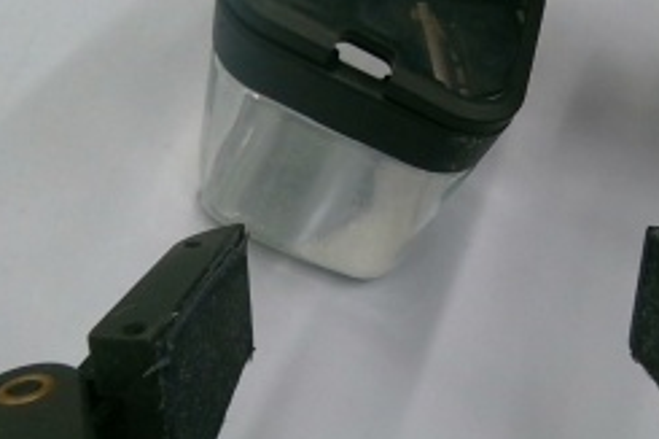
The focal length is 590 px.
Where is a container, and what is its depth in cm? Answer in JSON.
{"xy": [329, 189], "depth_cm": 15.6}
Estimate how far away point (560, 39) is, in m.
0.300
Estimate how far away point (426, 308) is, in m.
0.201
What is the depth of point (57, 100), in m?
0.190
